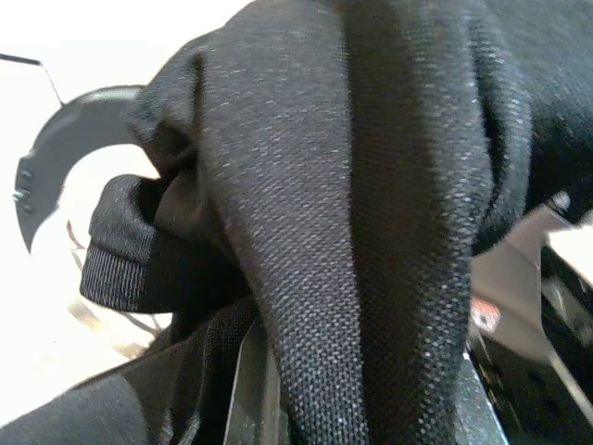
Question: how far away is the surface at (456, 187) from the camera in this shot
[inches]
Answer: around 2.5 in

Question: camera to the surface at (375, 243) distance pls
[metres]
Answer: around 0.070 m

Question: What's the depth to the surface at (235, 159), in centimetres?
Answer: around 7.6 cm

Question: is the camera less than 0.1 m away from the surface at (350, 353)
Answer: yes

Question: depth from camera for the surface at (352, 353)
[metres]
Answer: around 0.069 m

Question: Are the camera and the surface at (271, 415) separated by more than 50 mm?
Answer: yes

